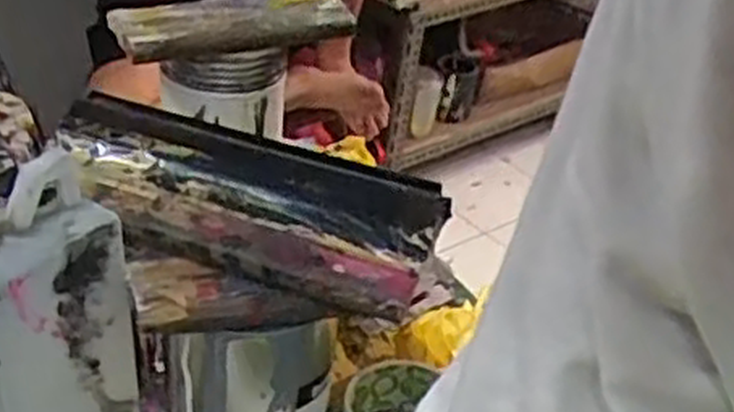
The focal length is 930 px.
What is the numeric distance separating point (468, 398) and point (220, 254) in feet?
0.72

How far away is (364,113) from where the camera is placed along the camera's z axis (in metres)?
1.95

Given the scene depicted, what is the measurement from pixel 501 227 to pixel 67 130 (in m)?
2.00

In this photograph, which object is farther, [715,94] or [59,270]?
[59,270]

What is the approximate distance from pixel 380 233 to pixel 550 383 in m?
0.22

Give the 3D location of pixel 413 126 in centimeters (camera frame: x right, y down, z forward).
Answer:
(11.8, -20.6, 252.1)

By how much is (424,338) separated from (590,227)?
43.9 cm

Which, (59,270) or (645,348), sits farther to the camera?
(59,270)

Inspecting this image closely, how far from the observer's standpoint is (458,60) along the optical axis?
2.70 metres

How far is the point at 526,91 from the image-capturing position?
2.85 m

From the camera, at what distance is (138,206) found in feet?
1.76

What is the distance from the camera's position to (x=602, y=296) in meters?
0.28

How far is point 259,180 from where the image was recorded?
54.8cm

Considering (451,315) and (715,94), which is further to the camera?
(451,315)

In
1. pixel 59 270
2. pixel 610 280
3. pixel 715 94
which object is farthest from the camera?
pixel 59 270

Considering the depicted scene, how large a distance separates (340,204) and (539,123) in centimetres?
243.8

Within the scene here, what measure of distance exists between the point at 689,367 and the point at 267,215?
0.946ft

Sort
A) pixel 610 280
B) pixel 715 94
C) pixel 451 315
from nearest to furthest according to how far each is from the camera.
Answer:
pixel 715 94, pixel 610 280, pixel 451 315

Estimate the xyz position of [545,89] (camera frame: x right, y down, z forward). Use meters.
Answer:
(0.527, -0.340, 2.875)

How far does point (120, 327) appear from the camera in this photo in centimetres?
54.1

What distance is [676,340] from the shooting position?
0.945 feet

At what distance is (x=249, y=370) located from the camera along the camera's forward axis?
1.952 ft

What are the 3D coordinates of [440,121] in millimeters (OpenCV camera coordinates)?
(196, -225, 2604)
